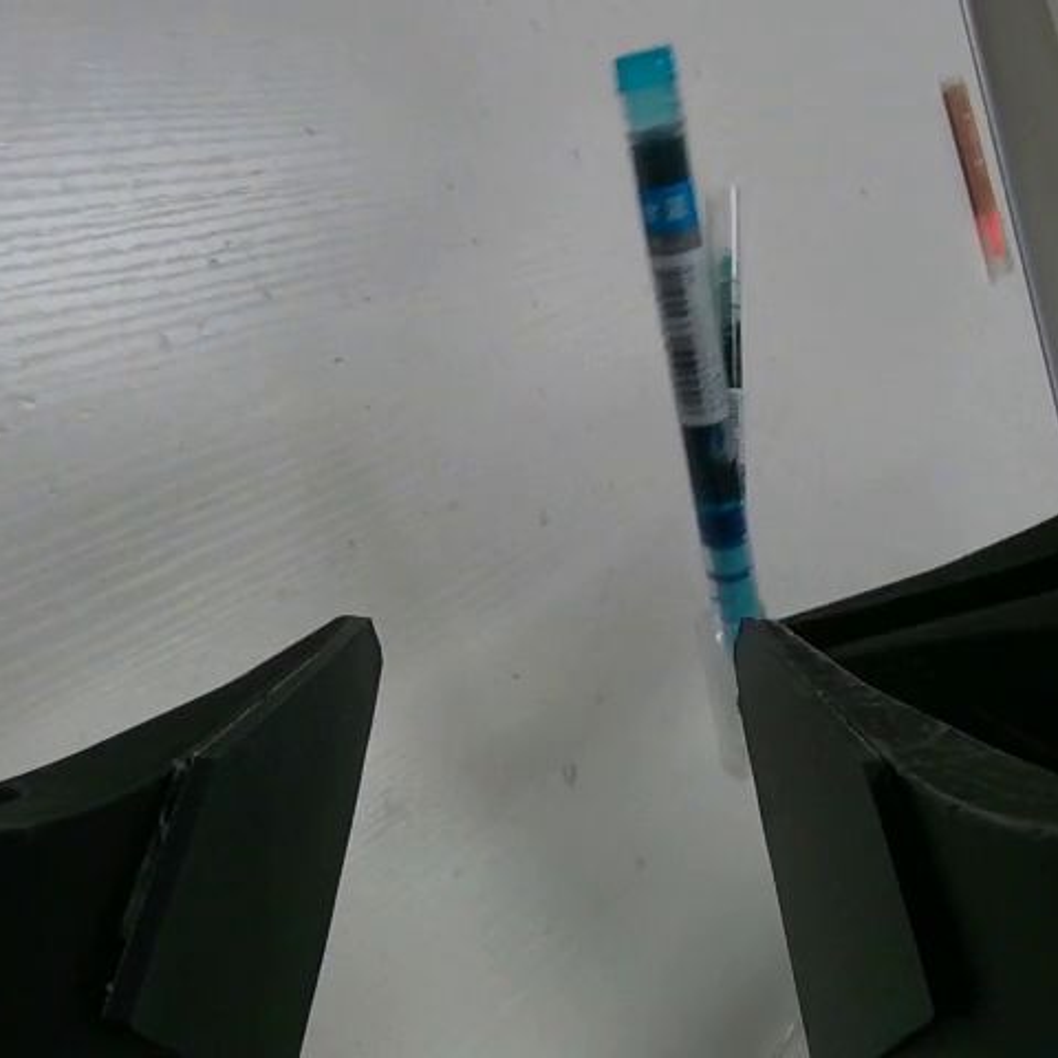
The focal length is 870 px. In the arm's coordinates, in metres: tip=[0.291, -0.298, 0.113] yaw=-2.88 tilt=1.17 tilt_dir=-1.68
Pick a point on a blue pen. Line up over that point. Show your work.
Blue pen: pixel (649, 87)
Going straight down, the gripper lands at: (309, 645)
Offset right in the image ~ -0.009 m (measured parallel to the ground, though from here the point appears right of the landing spot)
Offset up in the image ~ 0.081 m
Image right, in the arm's axes = (cos(yaw), sin(yaw)) = (cos(-2.88), sin(-2.88)) = (-0.966, -0.259)
Image up, in the arm's axes = (-sin(yaw), cos(yaw)) = (0.259, -0.966)
Move = offset right * image right + offset up * image up = -0.009 * (-0.966, -0.259) + 0.081 * (0.259, -0.966) = (0.030, -0.076) m
New position = tip + move = (0.291, -0.298) + (0.030, -0.076) = (0.321, -0.374) m
Length of the move = sqrt(0.030**2 + (-0.076)**2) = 0.082 m
Already lined up (within 0.02 m)? 0.082 >= 0.02, so no
